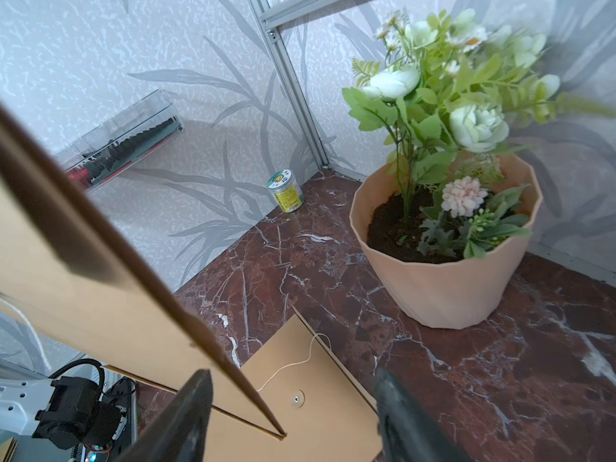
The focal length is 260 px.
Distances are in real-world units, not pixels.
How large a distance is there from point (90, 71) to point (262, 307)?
0.584 meters

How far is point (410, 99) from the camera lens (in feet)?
0.952

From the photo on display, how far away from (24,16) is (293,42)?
51.7cm

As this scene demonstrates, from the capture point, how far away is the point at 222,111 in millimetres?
675

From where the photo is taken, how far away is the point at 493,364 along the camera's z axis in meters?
0.351

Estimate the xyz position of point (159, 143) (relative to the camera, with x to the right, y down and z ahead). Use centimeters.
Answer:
(-33.0, -18.0, 55.3)

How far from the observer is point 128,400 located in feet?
1.710

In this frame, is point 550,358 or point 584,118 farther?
point 550,358

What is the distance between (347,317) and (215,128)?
1.810ft

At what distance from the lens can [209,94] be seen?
643 mm

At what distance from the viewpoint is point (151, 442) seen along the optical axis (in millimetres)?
60

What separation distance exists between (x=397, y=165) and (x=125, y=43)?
601 millimetres

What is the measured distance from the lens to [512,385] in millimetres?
332

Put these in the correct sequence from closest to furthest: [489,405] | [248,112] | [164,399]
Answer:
[489,405] → [164,399] → [248,112]

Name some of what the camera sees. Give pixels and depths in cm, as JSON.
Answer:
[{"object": "flower pot", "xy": [445, 288], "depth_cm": 29.6}]

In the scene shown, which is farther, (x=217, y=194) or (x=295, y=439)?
(x=217, y=194)

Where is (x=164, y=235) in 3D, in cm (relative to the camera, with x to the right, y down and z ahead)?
(-41.1, 1.2, 71.3)

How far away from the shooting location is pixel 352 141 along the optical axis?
69.9 centimetres
